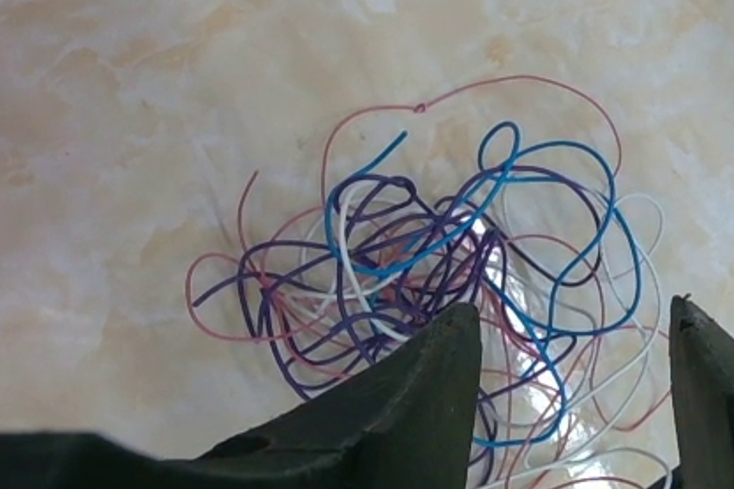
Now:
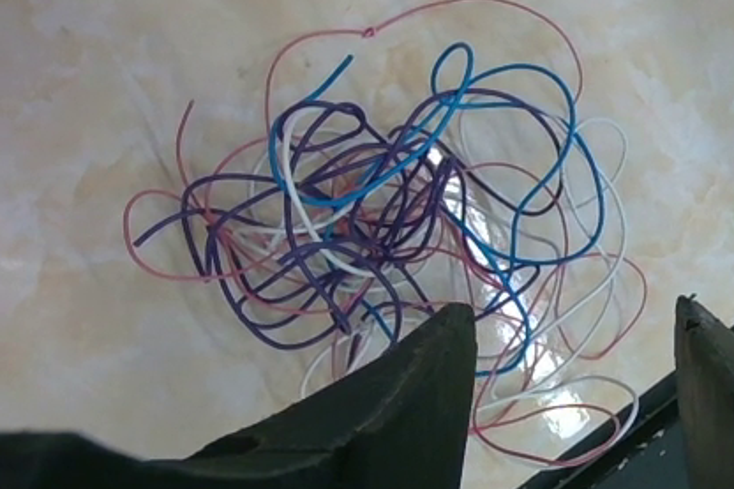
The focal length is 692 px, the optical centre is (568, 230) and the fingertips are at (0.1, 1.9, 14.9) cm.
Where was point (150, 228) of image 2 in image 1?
[209, 290]
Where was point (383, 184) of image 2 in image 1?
[430, 254]
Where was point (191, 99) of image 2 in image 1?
[255, 170]
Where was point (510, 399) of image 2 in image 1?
[542, 469]
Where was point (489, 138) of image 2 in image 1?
[531, 211]
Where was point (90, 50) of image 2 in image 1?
[166, 122]
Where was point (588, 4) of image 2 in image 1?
[628, 83]
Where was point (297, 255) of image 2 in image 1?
[345, 319]
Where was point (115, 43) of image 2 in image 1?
[188, 115]
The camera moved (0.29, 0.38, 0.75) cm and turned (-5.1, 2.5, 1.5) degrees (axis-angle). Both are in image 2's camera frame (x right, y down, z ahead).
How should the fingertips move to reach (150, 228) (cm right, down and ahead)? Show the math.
Same point in image 1: (209, 290)
Lens distortion: small
Without the rotation = (209, 290) rotated by (5.1, -2.5, -1.5) degrees = (172, 239)
Shift in x = 172 - 150 = 22 px
Pixels from centre = 172 - 568 = -396 px
Depth = (focal length * move right - pixels from centre * move ahead) / shift = (692 * 0.29 - (-396) * 0.75) / 22 = (200.68 - (-297)) / 22 = 497.68 / 22 = 22.6 cm
Right of the camera: about -13.8 cm
Down from the camera: about -0.1 cm
Offset = (right, down, depth) - fingertips = (-13.8, -0.1, 22.6) - (0.1, 1.9, 14.9) = (-13.9, -2.0, 7.7) cm
Between the fingers? no
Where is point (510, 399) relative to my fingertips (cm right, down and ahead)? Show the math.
Same point in image 1: (542, 469)
Lens distortion: small
Without the rotation = (542, 469) rotated by (5.1, -2.5, -1.5) degrees = (518, 403)
Shift in x = 518 - 510 = 8 px, too small to triangulate
Depth: about 29.0 cm
Right of the camera = (x - centre x) * depth / focal length = (510 - 568) * 29.0 / 692 = -2.4 cm
Down from the camera = (y - centre y) * depth / focal length = (399 - 230) * 29.0 / 692 = 7.1 cm
Offset = (right, down, depth) - fingertips = (-2.4, 7.1, 29.0) - (0.1, 1.9, 14.9) = (-2.5, 5.2, 14.1) cm
Between the fingers? no
